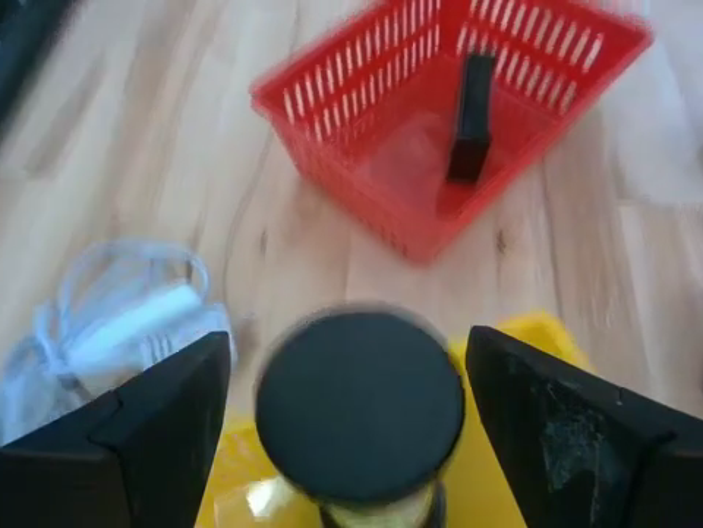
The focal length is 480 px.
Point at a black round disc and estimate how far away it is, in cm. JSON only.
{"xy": [361, 389], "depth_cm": 10.4}
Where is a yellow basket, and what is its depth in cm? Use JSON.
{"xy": [251, 499], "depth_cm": 18.4}
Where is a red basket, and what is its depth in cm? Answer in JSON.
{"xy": [358, 101], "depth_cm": 26.3}
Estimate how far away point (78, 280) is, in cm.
24.1
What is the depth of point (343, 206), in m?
0.240
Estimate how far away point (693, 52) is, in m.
0.279
